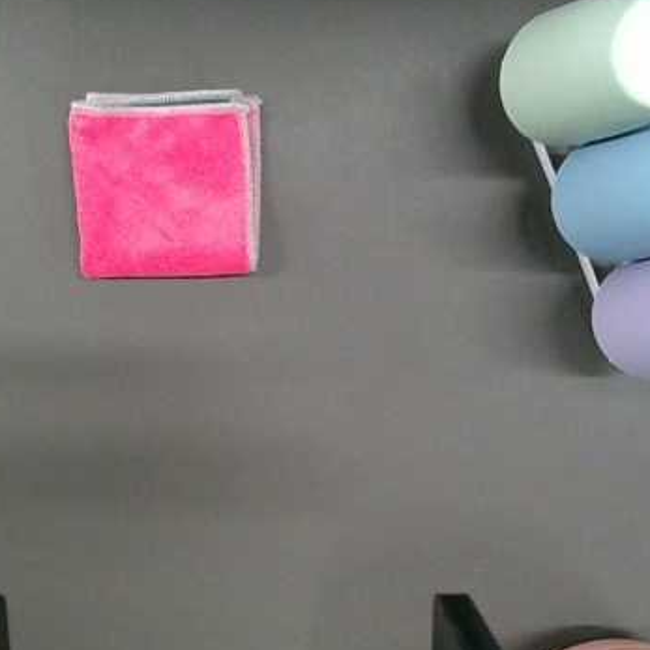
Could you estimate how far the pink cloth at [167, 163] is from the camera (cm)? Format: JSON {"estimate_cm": 48.1}
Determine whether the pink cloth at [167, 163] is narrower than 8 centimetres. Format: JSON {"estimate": false}
